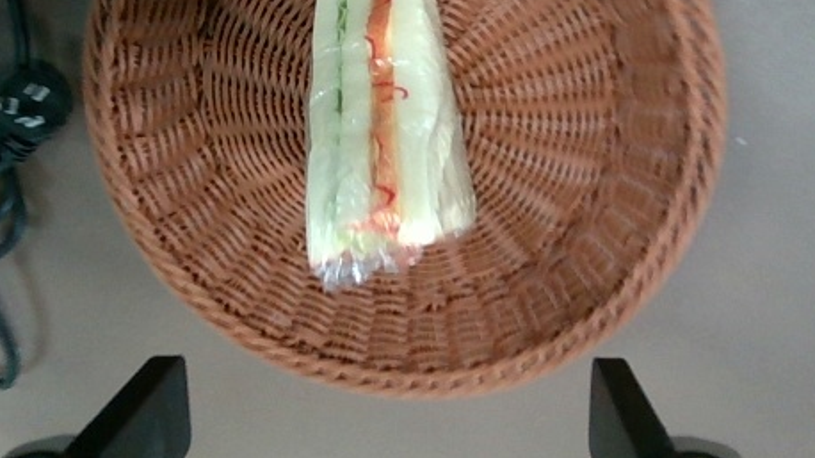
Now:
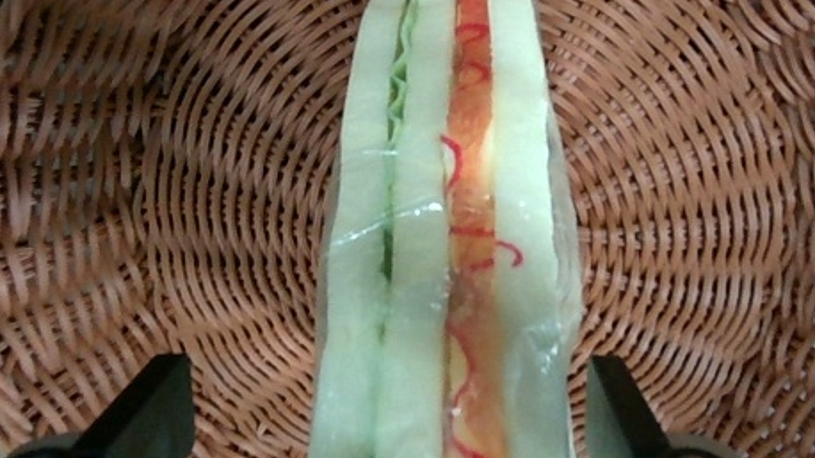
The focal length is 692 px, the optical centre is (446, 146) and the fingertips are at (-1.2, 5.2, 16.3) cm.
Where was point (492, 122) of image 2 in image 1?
[389, 24]
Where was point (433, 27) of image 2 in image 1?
out of view
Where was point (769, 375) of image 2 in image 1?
[615, 172]
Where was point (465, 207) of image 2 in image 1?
[378, 72]
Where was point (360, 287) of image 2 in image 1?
[324, 118]
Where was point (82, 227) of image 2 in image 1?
[173, 124]
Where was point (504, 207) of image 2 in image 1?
[398, 69]
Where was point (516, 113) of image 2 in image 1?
[404, 17]
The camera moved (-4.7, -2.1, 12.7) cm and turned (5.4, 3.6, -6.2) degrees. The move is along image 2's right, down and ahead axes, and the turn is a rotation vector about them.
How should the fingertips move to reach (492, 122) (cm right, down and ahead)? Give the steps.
Match in image 1: (389, 24)
Lens distortion: small
Corrected for the turn = (389, 24) rotated by (-5.4, -3.6, 6.2) degrees = (356, 82)
Disparity in x = 356 − 492 = -136 px
Pixels from centre = 356 − 446 = -90 px
Depth = (focal length × move right − pixels from centre × move ahead) / disparity = (692 × (-4.7) − (-90) × 12.7) / (-136) = (-3252.4 − (-1143)) / (-136) = -2109.4 / (-136) = 15.5 cm
Right of the camera = (x − centre x) × depth / focal length = (492 − 446) × 15.5 / 692 = 1.0 cm
Down from the camera = (y − centre y) × depth / focal length = (122 − 146) × 15.5 / 692 = -0.5 cm
From the fingertips = (right, down, depth) − fingertips = (1.0, -0.5, 15.5) − (-1.2, 5.2, 16.3) = (2.2, -5.7, -0.8) cm
Would the fingertips close on that exact spot? no
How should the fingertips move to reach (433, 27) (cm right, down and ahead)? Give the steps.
Match in image 1: out of view, so can't triangulate
Depth by eye ≈ 18.3 cm
Right of the camera = (x − centre x) × depth / focal length = (433 − 446) × 18.3 / 692 = -0.3 cm
Down from the camera = (y − centre y) × depth / focal length = (27 − 146) × 18.3 / 692 = -3.1 cm
From the fingertips = (right, down, depth) − fingertips = (-0.3, -3.1, 18.3) − (-1.2, 5.2, 16.3) = (0.9, -8.3, 2.0) cm
Would the fingertips close on that exact spot? no
